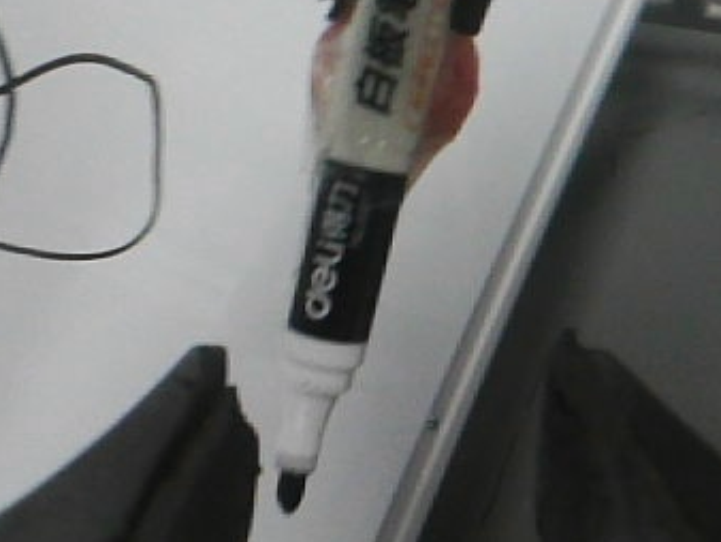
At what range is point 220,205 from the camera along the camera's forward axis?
38.0 centimetres

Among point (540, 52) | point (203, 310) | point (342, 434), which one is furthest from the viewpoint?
point (540, 52)

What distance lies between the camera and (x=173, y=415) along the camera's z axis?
104 mm

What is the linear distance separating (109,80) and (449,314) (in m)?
0.169

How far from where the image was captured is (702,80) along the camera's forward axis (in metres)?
1.285

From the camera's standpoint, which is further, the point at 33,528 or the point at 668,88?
the point at 668,88

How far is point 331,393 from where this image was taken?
167 millimetres

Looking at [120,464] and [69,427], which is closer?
[120,464]

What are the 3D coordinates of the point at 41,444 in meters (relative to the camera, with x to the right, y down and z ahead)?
(-0.103, 0.055, 0.349)

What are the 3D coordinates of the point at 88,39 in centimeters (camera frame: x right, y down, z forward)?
(-9.2, -7.8, 35.4)

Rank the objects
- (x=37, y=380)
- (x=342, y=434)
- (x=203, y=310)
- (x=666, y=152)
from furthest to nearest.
(x=666, y=152)
(x=342, y=434)
(x=203, y=310)
(x=37, y=380)

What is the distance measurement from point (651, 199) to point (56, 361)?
993 mm

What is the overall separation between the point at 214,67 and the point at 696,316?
88.9 centimetres

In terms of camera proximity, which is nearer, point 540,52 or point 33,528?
point 33,528

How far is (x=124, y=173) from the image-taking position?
362 millimetres

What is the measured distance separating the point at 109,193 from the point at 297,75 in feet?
0.281

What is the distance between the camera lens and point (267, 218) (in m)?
0.390

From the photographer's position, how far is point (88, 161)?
0.355 meters

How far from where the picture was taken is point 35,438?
0.348m

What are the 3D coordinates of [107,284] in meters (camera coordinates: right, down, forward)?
(-0.085, 0.004, 0.360)

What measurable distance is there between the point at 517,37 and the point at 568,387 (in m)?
0.364

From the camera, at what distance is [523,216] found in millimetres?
460

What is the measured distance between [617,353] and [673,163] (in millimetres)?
250
